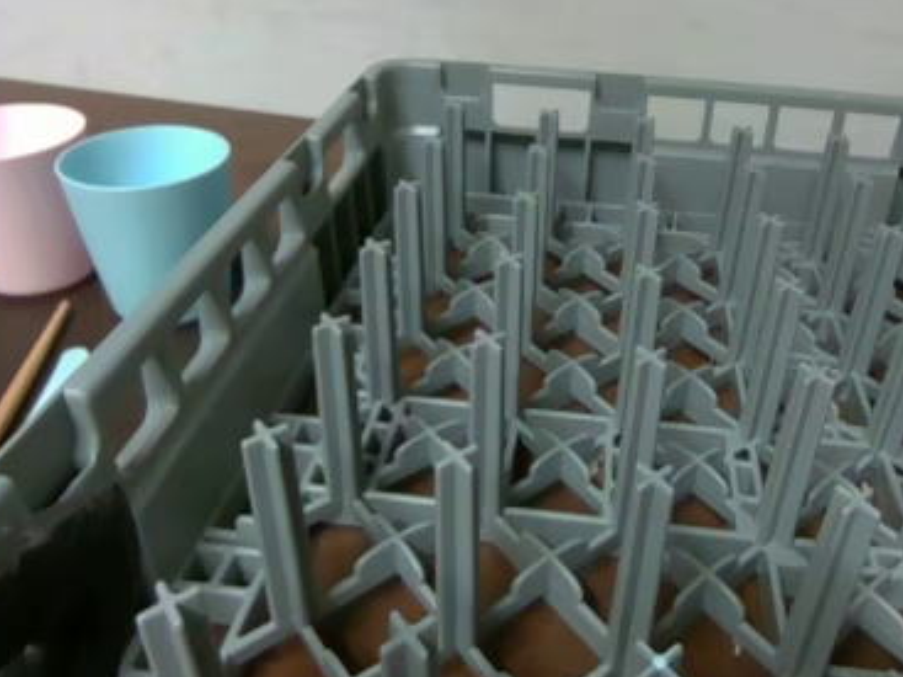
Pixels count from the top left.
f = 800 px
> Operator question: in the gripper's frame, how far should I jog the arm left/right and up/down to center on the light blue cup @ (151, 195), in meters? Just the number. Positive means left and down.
[0.180, 0.051]
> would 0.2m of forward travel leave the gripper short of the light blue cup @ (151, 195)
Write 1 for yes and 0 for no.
1
